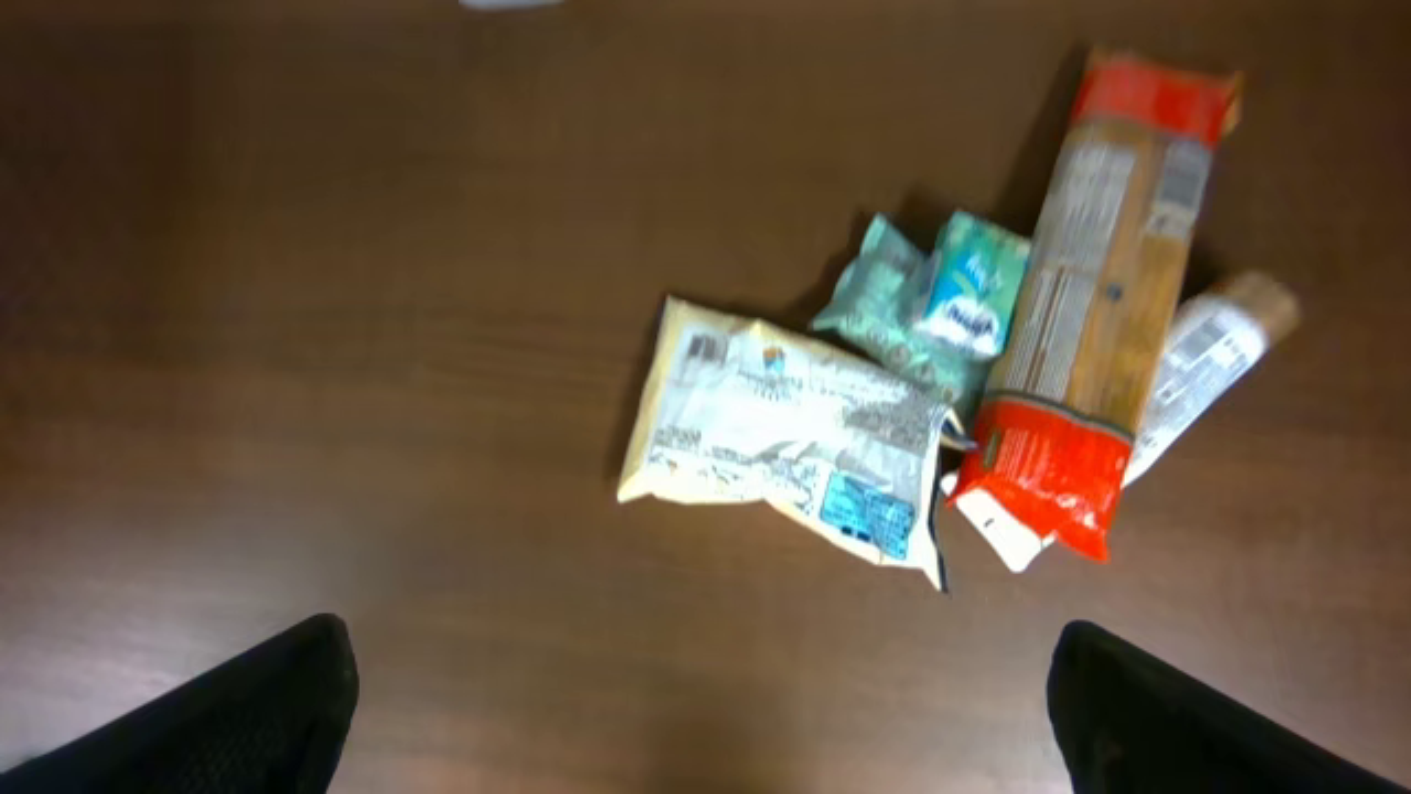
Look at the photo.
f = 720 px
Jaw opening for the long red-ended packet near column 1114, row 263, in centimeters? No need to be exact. approximately 8 cm
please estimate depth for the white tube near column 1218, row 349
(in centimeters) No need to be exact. approximately 40 cm
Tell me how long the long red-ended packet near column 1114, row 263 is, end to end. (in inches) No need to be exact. approximately 12 in
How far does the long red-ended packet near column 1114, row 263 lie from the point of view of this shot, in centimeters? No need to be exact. approximately 40 cm
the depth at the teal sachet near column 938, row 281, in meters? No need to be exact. approximately 0.41 m
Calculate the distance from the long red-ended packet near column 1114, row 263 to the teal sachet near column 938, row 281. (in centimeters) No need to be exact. approximately 10 cm
